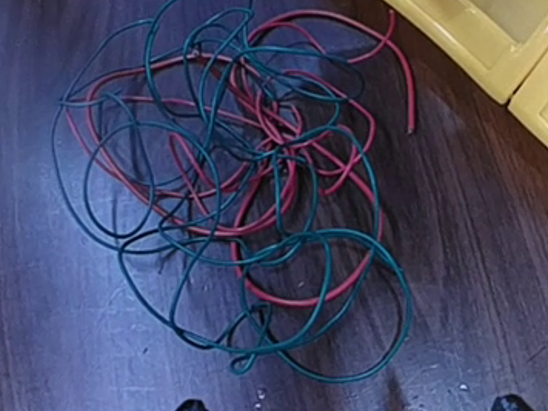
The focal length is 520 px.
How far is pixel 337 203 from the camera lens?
0.256 metres

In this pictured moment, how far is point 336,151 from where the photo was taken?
0.265m

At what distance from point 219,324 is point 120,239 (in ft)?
0.228

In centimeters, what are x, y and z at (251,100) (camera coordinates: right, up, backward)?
(-1.3, 5.7, -28.2)

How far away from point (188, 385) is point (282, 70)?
0.575 feet

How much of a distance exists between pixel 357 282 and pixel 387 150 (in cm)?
7.4

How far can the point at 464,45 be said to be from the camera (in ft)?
0.774

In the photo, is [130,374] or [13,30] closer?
[130,374]

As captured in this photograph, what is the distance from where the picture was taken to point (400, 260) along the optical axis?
24.0 cm

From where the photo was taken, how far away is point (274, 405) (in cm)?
22.5

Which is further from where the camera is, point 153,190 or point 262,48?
point 262,48

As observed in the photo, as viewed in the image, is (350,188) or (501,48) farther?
(350,188)

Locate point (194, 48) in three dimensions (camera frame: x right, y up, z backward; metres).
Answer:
(-0.049, 0.094, -0.305)

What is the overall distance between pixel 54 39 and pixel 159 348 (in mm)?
222

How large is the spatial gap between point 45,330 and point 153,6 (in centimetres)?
21.2

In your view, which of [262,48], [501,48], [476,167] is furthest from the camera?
[262,48]

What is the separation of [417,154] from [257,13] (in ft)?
0.443

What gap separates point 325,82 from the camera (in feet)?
0.923

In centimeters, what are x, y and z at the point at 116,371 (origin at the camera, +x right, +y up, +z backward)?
(-7.8, -8.2, -24.2)

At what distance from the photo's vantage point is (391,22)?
28.9 cm

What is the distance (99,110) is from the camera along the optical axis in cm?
30.0

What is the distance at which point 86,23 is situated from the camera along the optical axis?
12.99 inches

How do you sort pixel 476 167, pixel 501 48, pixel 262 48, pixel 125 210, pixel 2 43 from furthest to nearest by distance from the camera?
pixel 2 43 > pixel 262 48 > pixel 125 210 > pixel 476 167 > pixel 501 48
